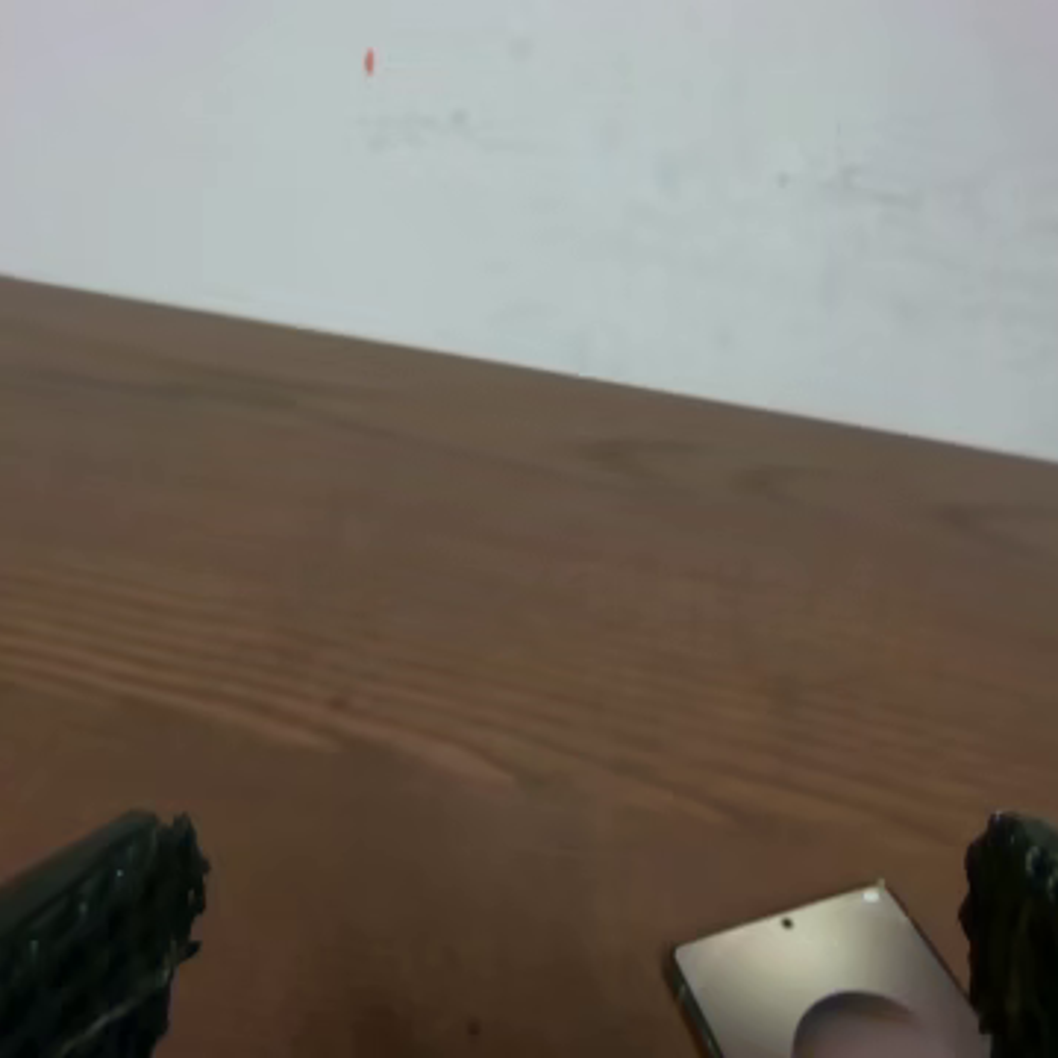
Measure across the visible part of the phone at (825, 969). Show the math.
Physical span ≈ 7.9 cm
Opposite edges: (671, 969), (947, 969)
Apparent span = 947 - 671 = 276 px
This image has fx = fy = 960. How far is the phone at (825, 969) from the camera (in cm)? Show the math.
Distance from the camera = focal length · physical span / apparent span = 960 · 7.9 / 276 = 27.5 cm
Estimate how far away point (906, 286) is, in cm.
56.5
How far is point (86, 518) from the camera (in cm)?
40.9
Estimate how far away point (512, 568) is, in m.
0.423
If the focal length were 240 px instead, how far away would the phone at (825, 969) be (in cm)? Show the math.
Distance from the camera = focal length · physical span / apparent span = 240 · 7.9 / 276 = 6.9 cm
